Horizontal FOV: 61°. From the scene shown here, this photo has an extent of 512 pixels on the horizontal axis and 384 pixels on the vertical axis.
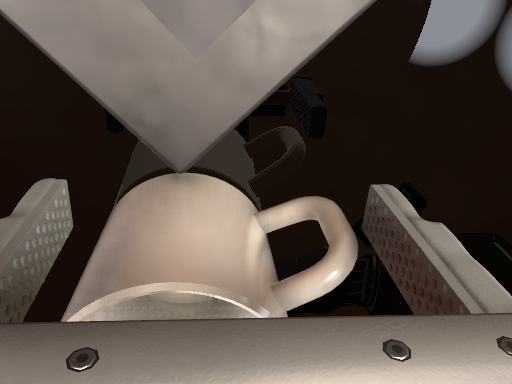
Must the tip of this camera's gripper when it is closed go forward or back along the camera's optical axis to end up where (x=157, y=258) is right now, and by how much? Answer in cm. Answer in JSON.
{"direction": "back", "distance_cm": 2.0}

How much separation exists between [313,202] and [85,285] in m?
0.098

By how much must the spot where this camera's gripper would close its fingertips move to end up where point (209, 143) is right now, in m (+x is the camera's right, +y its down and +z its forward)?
(-0.008, -0.026, 0.026)

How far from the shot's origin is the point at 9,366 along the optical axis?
2.52 inches

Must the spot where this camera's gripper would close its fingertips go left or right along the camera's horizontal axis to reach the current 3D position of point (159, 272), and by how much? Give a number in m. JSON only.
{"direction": "left", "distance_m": 0.018}

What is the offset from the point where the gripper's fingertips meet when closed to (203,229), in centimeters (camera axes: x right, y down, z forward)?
(-0.8, 0.9, 0.0)

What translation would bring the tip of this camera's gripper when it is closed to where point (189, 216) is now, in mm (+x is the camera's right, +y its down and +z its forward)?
(-14, 5, 7)

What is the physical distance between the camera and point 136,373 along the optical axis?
0.211ft

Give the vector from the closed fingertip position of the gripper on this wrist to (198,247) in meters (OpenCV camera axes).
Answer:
(-0.008, 0.015, -0.012)

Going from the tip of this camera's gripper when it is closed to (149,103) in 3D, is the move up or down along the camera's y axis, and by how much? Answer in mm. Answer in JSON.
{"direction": "up", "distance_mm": 42}

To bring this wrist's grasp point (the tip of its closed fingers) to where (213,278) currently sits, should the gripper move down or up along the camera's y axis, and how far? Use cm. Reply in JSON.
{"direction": "down", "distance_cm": 2.3}

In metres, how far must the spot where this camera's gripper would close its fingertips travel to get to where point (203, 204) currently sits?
0.021

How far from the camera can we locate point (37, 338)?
0.069m

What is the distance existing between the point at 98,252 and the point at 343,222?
9.7 centimetres

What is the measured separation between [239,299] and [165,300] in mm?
117

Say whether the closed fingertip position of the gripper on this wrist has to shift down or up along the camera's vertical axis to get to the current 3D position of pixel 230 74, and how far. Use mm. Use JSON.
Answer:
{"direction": "up", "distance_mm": 53}

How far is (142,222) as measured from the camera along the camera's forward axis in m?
0.169

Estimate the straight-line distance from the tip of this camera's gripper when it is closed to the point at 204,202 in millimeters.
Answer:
22

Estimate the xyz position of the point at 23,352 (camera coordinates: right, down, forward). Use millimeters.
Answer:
(-36, 25, 67)

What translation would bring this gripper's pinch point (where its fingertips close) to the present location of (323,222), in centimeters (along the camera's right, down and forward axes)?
(4.0, 0.8, 1.3)
